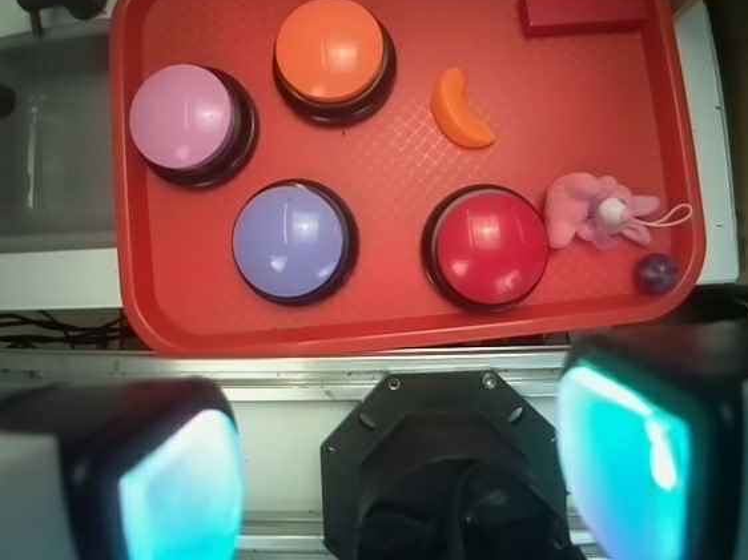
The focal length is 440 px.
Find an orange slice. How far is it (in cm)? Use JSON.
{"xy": [463, 111], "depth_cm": 30.6}
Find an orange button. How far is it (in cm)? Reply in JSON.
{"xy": [330, 49], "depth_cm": 28.2}
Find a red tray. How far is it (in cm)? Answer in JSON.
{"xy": [399, 321], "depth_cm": 30.7}
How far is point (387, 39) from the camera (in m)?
0.30
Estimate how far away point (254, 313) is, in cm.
31.1
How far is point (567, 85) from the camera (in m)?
0.31
